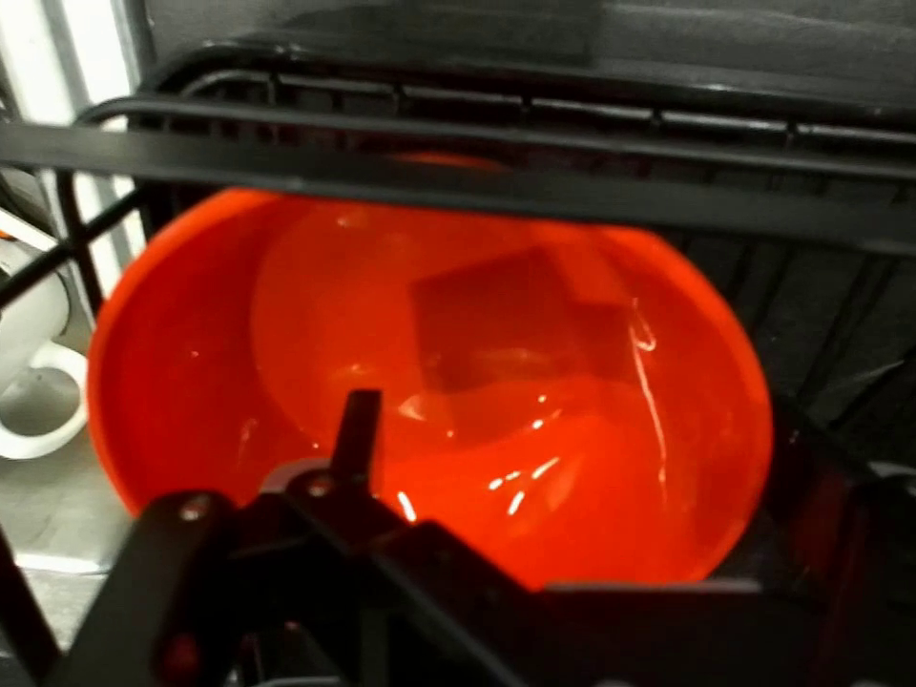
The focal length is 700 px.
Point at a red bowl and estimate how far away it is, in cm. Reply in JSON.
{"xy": [437, 372], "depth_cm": 19.1}
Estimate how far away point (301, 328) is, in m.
0.184
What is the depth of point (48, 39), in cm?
19.2
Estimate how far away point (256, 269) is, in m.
0.171
